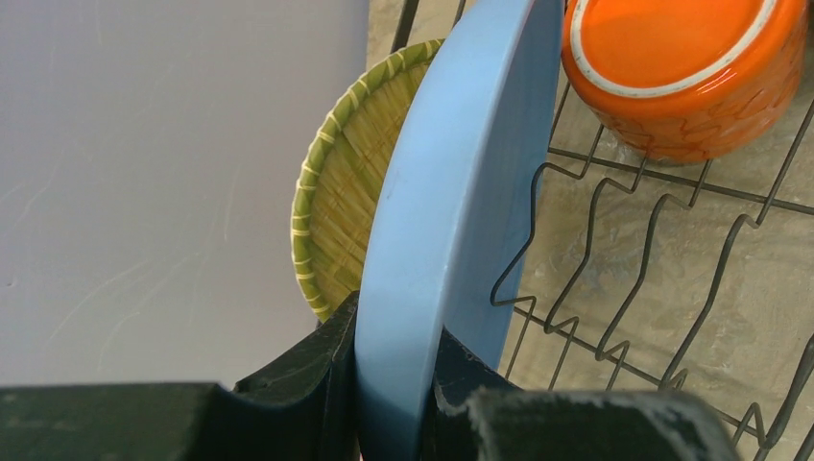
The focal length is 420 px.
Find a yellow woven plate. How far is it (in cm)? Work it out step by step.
Location: (346, 162)
Endpoints: (306, 299), (387, 58)
Size in pixels = sqrt((387 - 306)^2 + (299 - 58)^2) = 254 px
Physical size: about 11.8 cm
Distance = focal length * physical size / size in pixels = 420 * 11.8 / 254 = 19.5 cm
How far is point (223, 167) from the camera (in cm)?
33.7
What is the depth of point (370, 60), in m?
0.420
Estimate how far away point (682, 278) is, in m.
0.243
